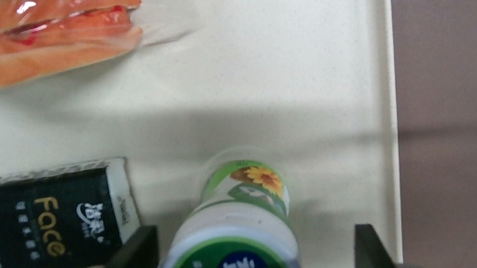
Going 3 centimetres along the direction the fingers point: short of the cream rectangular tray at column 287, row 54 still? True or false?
True.
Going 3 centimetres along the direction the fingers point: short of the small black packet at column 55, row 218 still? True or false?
False.
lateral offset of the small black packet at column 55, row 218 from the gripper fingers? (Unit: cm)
10.4 centimetres left.
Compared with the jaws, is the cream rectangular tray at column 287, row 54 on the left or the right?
Right.
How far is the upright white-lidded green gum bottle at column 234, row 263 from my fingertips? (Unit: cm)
About 3.4 centimetres.
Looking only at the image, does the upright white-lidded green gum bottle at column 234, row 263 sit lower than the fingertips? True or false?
True.
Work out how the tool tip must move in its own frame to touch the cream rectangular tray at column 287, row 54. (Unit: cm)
1.2 centimetres right / 7.8 centimetres up / 5.0 centimetres forward.
